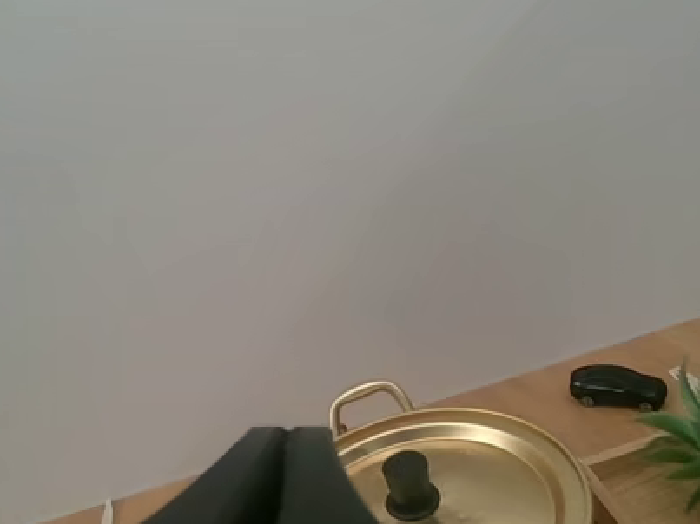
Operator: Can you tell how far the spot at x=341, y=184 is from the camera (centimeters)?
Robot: 48.8
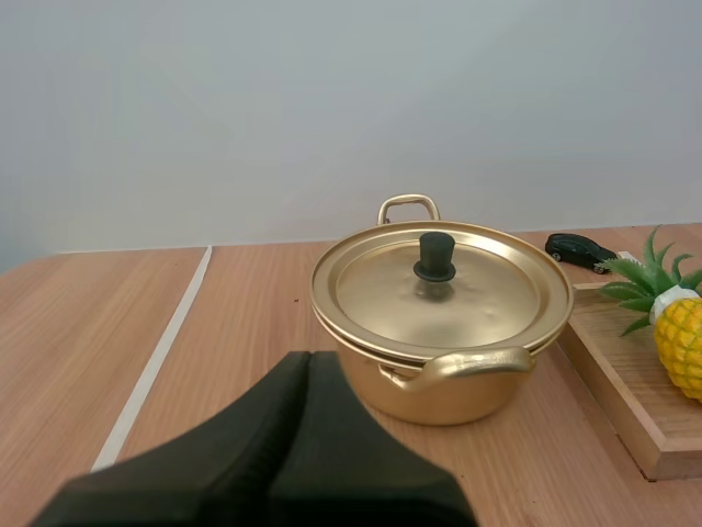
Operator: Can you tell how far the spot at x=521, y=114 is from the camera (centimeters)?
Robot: 43.7
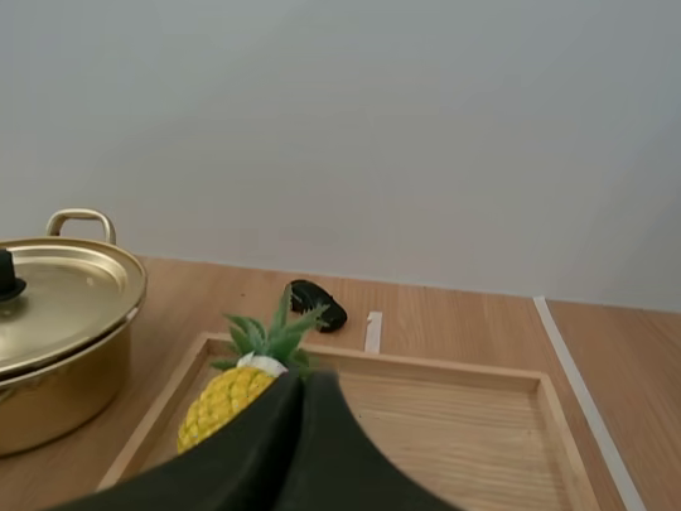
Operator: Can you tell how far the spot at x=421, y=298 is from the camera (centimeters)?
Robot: 48.2
